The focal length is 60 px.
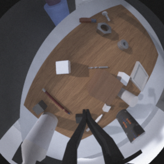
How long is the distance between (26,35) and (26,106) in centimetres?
44.3

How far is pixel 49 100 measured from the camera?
0.606 feet

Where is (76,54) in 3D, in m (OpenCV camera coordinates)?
(-0.013, -0.072, 0.159)

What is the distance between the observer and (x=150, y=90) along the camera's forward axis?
0.631 feet

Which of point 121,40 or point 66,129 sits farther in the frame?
point 66,129

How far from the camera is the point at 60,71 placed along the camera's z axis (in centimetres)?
13.9

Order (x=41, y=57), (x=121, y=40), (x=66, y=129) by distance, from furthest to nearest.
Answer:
(x=66, y=129), (x=41, y=57), (x=121, y=40)

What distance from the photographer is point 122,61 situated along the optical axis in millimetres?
165

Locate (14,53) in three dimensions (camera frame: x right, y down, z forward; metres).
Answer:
(-0.446, -0.203, 0.230)

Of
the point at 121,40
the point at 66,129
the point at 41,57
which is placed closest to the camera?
the point at 121,40

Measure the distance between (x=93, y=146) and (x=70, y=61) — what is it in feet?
1.659

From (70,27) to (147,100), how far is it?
46.2 cm

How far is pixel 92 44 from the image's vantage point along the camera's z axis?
154 mm

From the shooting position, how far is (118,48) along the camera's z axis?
15.6cm

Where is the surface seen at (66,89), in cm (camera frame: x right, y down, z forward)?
(-4.4, 2.2, 17.9)

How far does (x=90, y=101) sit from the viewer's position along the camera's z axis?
0.188m

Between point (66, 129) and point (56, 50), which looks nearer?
point (56, 50)

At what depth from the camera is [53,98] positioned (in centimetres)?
17.8

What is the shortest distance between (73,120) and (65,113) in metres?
0.041

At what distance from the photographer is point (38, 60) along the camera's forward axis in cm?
15.8

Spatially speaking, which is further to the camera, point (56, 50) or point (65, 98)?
point (65, 98)

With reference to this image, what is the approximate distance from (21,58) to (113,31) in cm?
59.7

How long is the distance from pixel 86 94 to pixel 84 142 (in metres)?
0.307
